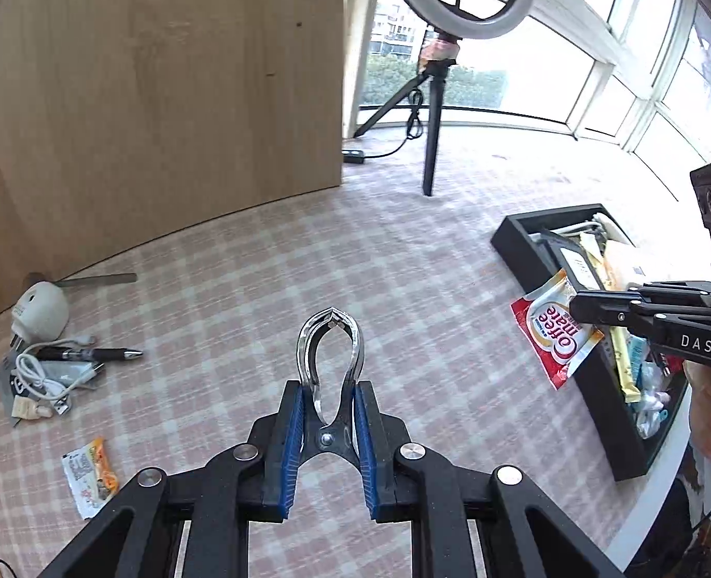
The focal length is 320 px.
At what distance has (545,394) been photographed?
0.27 metres

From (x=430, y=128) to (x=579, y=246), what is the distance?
256mm

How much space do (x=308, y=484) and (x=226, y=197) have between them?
11.51 inches

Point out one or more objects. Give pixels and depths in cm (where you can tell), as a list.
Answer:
- small orange packet (89, 474): 15.6 cm
- white cable (40, 375)
- white charger (42, 308)
- ring-light tripod (431, 126)
- black pen (92, 355): 20.8 cm
- container (517, 246): 34.0 cm

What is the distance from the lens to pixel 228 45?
21.0 centimetres

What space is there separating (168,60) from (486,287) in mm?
393

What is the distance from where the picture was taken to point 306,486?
0.20m

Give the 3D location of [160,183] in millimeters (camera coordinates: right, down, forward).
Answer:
(-193, -110, 264)

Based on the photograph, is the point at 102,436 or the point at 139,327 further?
the point at 139,327

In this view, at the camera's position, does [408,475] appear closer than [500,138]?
Yes

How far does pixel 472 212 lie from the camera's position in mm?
407

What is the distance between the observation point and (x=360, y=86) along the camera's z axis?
39.7 cm

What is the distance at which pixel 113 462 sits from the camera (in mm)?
171

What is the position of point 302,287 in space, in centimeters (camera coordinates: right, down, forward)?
(-5.0, -0.2, 29.5)

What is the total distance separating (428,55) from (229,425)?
1.477 feet

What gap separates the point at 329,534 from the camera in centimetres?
18.0

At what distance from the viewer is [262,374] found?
0.24 meters

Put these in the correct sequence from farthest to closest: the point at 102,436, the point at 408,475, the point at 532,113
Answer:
the point at 532,113 > the point at 102,436 > the point at 408,475
